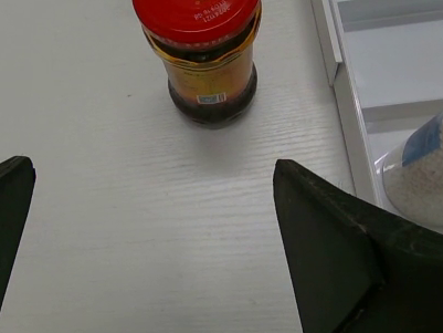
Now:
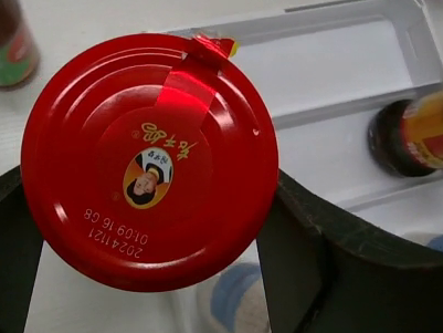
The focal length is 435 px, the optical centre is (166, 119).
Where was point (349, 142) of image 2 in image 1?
out of view
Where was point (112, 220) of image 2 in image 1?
moved
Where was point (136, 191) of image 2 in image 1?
moved
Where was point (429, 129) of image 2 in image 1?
out of view
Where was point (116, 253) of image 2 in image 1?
moved
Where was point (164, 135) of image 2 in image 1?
moved
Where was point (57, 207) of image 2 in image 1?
moved
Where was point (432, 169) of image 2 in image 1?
out of view
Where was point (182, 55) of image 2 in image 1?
moved
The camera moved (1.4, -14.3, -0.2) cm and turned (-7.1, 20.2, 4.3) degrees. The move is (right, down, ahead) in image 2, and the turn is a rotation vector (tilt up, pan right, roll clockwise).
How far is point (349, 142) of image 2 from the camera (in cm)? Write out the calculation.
Match in image 1: out of view, so can't triangulate
Depth ≈ 37.5 cm
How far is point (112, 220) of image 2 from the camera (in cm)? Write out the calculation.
Match in image 1: it moved, so can't triangulate
Depth ≈ 10.6 cm
